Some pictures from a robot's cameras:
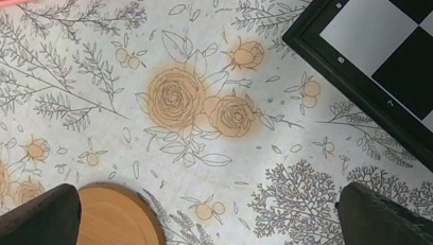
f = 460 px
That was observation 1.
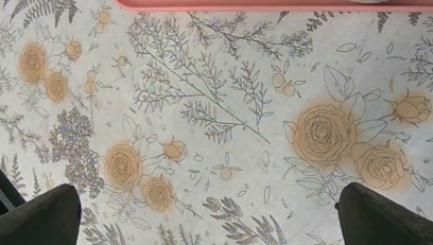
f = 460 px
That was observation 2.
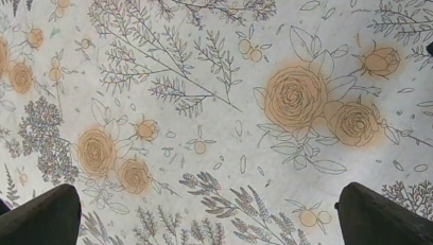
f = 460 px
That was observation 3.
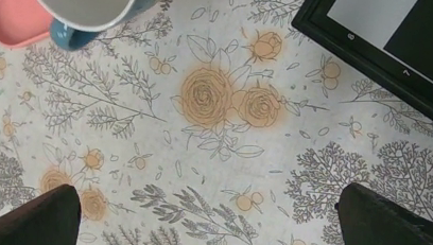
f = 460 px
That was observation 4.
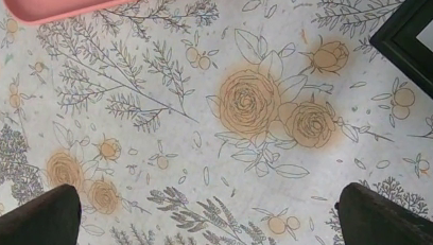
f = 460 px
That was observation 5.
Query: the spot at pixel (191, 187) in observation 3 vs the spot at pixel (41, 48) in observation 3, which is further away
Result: spot at pixel (41, 48) in observation 3
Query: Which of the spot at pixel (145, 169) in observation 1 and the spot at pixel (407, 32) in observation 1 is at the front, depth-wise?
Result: spot at pixel (407, 32) in observation 1
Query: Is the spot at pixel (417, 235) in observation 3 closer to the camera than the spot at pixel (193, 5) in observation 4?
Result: Yes
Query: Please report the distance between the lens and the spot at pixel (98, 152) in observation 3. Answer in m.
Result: 0.371
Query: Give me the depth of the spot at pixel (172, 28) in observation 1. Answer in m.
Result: 0.302
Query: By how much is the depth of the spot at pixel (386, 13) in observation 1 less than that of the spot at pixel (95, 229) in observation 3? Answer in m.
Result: 0.133
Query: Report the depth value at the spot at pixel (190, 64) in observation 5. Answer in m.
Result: 0.296
